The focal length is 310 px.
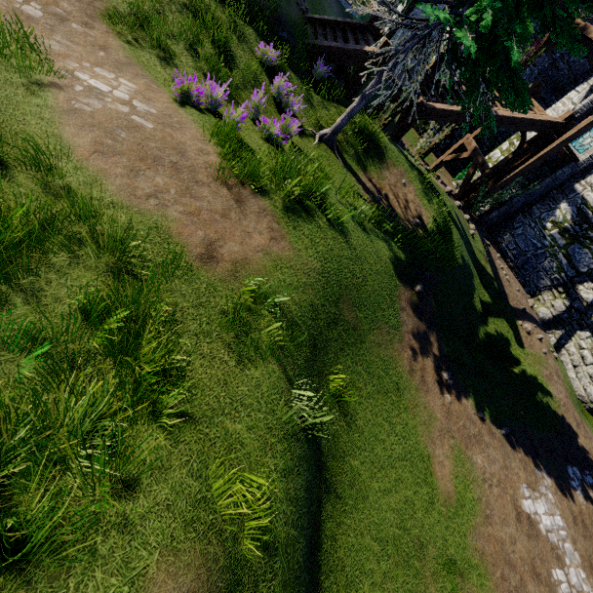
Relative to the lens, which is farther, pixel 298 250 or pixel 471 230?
pixel 471 230

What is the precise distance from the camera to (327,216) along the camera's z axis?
6.72 metres

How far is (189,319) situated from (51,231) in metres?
1.67

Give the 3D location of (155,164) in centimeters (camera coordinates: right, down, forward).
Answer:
(-213, -199, 468)

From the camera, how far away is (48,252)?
129 inches

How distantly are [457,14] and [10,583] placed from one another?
995 cm

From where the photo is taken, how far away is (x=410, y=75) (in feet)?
46.0

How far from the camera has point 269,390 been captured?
3.99 m

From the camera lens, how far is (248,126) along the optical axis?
24.5 feet

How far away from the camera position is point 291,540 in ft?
11.1

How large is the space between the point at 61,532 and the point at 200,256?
3123 millimetres

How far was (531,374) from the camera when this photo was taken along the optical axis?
11.3 meters

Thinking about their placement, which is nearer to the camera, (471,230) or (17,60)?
(17,60)

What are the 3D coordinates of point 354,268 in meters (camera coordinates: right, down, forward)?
(1.25, -0.60, 6.81)

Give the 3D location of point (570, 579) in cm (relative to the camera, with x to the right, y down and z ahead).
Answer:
(612, 636, 705)

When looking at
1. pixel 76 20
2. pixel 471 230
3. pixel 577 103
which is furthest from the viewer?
pixel 577 103

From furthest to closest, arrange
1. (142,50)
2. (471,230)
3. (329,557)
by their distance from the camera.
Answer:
(471,230)
(142,50)
(329,557)

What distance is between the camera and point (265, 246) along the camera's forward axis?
5.29 meters

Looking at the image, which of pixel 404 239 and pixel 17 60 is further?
pixel 404 239

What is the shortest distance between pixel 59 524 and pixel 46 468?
0.38 m

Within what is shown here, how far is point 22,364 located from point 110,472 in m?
1.26

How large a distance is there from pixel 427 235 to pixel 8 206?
10.3 metres

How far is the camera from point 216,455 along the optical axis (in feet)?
10.4
